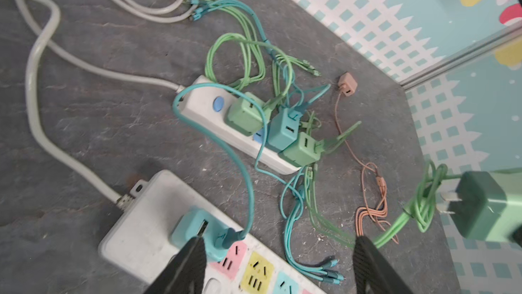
Which side of the image is free of the plug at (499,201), left or right?
left
Turn this picture through a full turn: is the plug then on the right or left of it?
right
